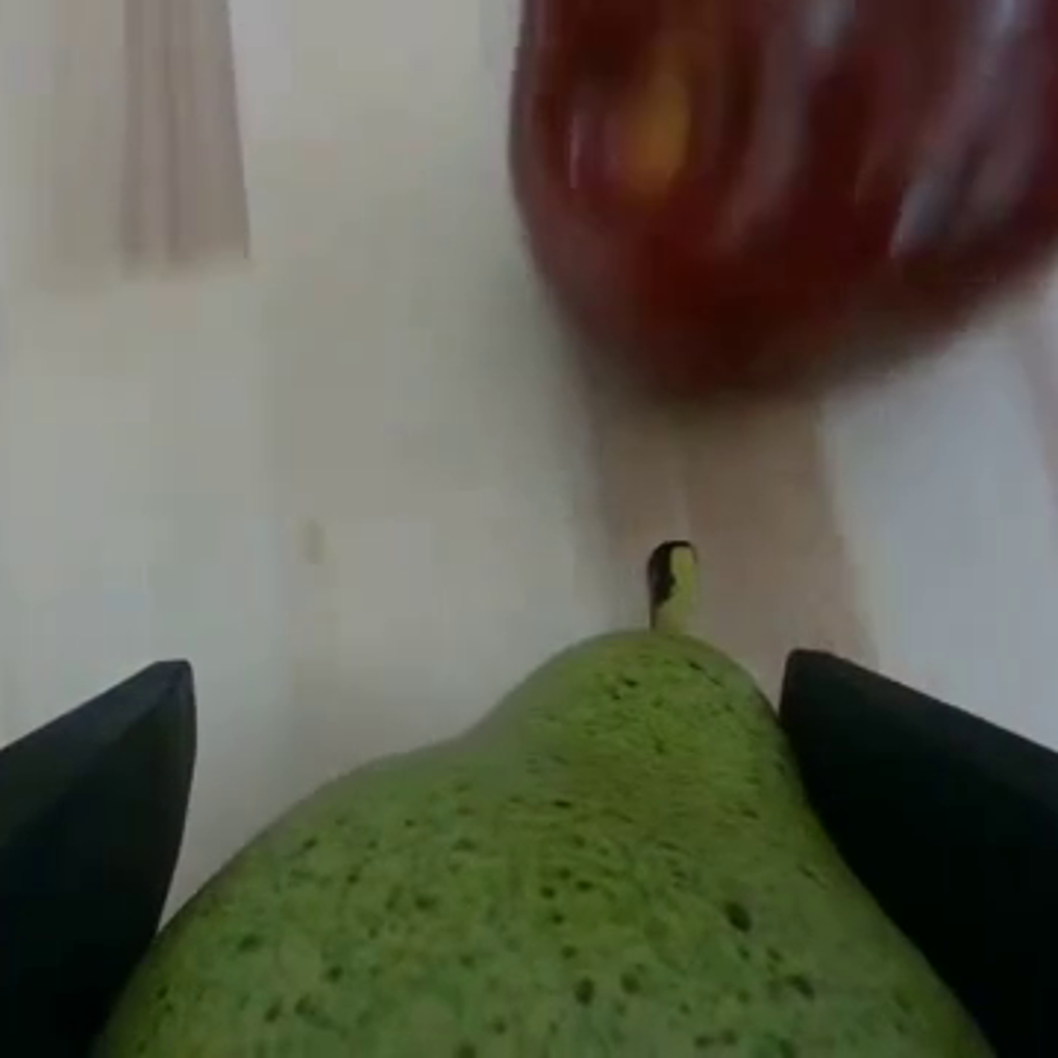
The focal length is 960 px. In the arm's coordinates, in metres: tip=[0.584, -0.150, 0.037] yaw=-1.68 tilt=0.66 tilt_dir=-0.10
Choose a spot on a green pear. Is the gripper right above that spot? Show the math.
Green pear: pixel (562, 853)
Spot straight below the gripper: (462, 737)
Offset right in the image ≈ 0.002 m
Offset up in the image ≈ -0.017 m
Image right, in the arm's axes = (cos(yaw), sin(yaw)) = (cos(-1.68), sin(-1.68)) = (-0.109, -0.994)
Image up, in the arm's axes = (-sin(yaw), cos(yaw)) = (0.994, -0.109)
Move = offset right * image right + offset up * image up = 0.002 * (-0.109, -0.994) + (-0.017) * (0.994, -0.109) = (-0.017, 0.000) m
New position = tip + move = (0.584, -0.150) + (-0.017, 0.000) = (0.567, -0.150) m
Distance to move = sqrt((-0.017)^2 + 0.000^2) = 0.017 m
Lined up (within 0.02 m)? 0.017 < 0.02, so yes
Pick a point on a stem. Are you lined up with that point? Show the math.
Stem: pixel (674, 580)
Spot straight below the gripper: (462, 737)
Offset right in the image ≈ 0.033 m
Offset up in the image ≈ 0.024 m
Image right, in the arm's axes = (cos(yaw), sin(yaw)) = (cos(-1.68), sin(-1.68)) = (-0.109, -0.994)
Image up, in the arm's axes = (-sin(yaw), cos(yaw)) = (0.994, -0.109)
Move = offset right * image right + offset up * image up = 0.033 * (-0.109, -0.994) + 0.024 * (0.994, -0.109) = (0.020, -0.035) m
New position = tip + move = (0.584, -0.150) + (0.020, -0.035) = (0.604, -0.185) m
Distance to move = sqrt(0.020^2 + (-0.035)^2) = 0.040 m
Lined up (within 0.02 m)? 0.040 >= 0.02, so no
